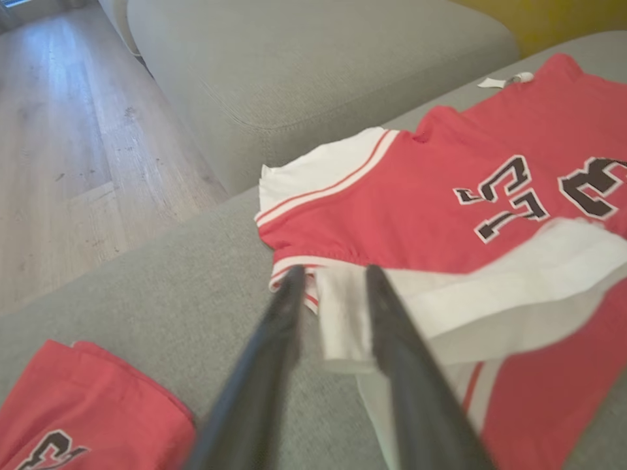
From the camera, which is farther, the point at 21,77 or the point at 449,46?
the point at 21,77

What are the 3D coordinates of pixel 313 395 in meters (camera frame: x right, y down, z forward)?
(0.000, 0.084, 0.164)

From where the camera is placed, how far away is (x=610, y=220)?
0.621ft

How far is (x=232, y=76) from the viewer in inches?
19.92

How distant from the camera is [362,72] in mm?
467

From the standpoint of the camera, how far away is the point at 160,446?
5.48 inches

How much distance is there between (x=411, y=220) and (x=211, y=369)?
161 millimetres

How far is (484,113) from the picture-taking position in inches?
12.08

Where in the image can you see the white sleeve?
(503, 280)

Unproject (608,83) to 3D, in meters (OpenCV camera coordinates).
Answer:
(0.314, -0.163, 0.315)

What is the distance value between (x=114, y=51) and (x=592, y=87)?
2.078m

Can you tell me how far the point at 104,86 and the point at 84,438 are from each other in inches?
66.07

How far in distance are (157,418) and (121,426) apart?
0.072 ft

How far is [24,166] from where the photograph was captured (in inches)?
43.45

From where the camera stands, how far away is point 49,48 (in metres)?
1.920

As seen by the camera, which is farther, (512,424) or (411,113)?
(411,113)

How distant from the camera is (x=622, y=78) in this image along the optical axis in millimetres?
329

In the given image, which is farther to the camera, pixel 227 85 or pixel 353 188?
pixel 227 85
